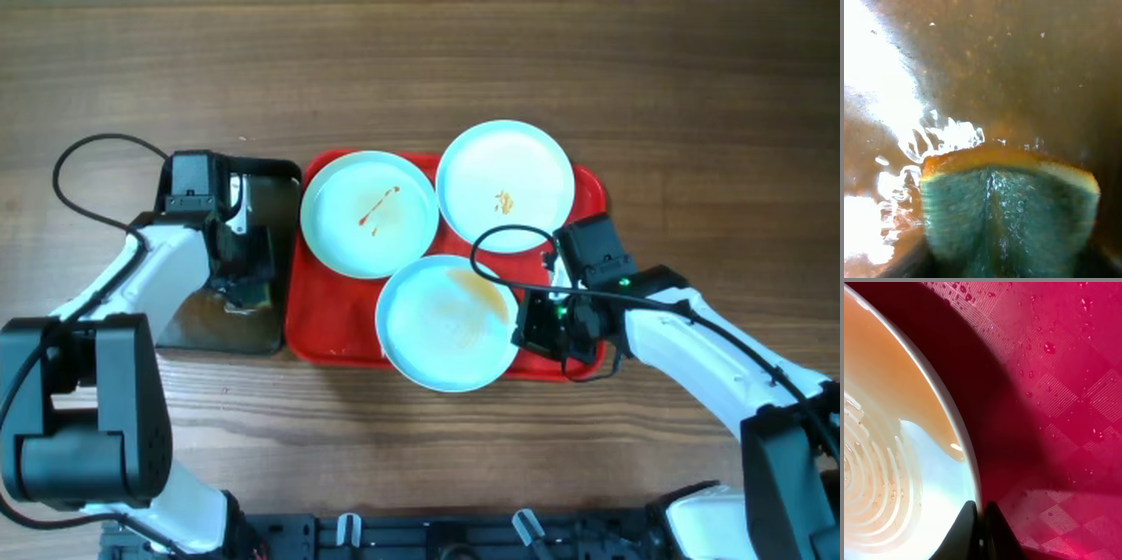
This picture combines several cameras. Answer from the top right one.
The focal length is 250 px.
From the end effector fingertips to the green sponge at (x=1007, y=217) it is 0.007 meters.
